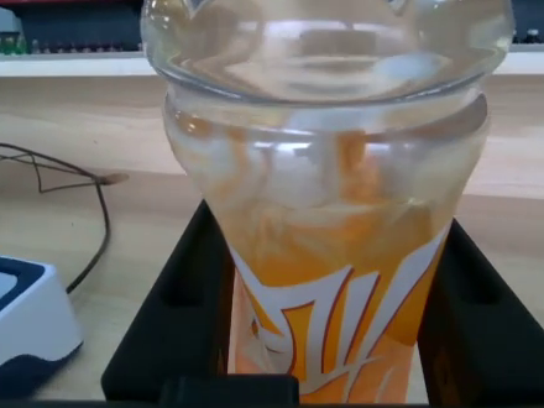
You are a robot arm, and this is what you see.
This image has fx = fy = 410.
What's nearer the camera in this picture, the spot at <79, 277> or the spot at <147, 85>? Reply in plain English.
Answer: Of the spot at <79, 277> and the spot at <147, 85>, the camera is closer to the spot at <79, 277>.
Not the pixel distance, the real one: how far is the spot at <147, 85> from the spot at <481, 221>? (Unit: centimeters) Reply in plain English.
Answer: The Euclidean distance from the spot at <147, 85> to the spot at <481, 221> measures 47.8 cm.
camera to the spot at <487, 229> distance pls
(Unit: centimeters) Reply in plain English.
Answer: From the lens, the spot at <487, 229> is about 42.7 cm away.
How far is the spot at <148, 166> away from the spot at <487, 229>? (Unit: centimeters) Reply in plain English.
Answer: In the real scene, the spot at <148, 166> and the spot at <487, 229> are separated by 48.8 cm, point to point.
